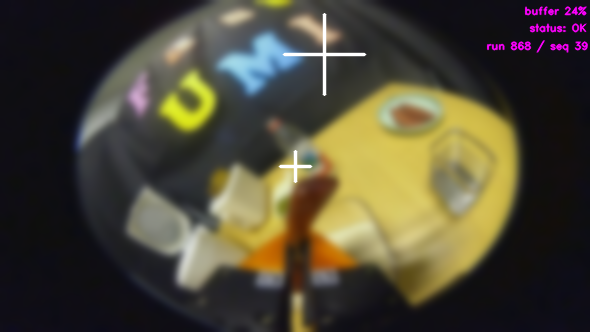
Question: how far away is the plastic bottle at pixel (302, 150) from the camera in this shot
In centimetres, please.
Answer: 31.7 cm.

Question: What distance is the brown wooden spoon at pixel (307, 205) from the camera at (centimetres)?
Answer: 9.0 cm.

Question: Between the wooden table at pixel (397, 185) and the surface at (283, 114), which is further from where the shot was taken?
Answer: The surface at (283, 114).

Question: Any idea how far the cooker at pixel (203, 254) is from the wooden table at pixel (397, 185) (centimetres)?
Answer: 44.6 cm.

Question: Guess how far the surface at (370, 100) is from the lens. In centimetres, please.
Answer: 55.0 cm.

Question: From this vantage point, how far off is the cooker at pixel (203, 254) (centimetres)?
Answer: 22.4 cm.

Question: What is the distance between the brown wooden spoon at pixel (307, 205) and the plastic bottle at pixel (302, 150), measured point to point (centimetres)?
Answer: 23.7 cm.

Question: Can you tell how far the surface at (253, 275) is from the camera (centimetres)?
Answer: 6.0 cm.

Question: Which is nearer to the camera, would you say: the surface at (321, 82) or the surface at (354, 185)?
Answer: The surface at (354, 185).

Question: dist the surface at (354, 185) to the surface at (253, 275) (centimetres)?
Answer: 32.1 cm.

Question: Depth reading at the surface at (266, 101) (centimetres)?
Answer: 64.1 cm.

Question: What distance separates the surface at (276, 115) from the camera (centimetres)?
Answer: 68.5 cm.

